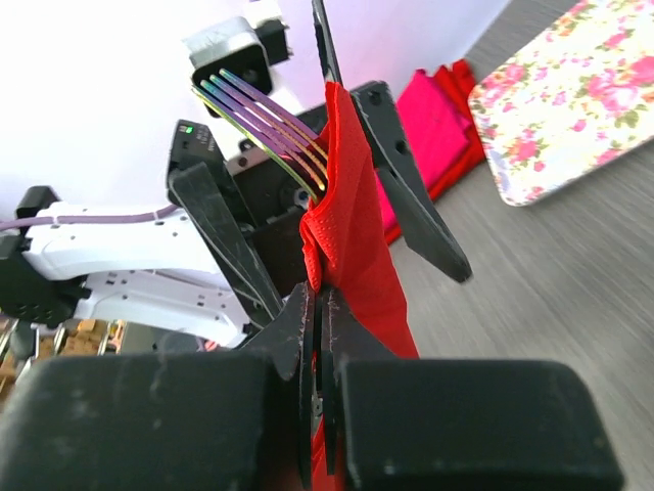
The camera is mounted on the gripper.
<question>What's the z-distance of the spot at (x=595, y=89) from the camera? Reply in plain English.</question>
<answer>The z-distance from the camera to the spot at (x=595, y=89) is 411 millimetres.</answer>
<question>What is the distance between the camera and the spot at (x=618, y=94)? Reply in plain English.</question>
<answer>The distance between the lens and the spot at (x=618, y=94) is 389 millimetres.</answer>
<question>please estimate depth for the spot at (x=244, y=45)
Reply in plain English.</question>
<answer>From the look of it, the spot at (x=244, y=45) is 205 millimetres from the camera.</answer>
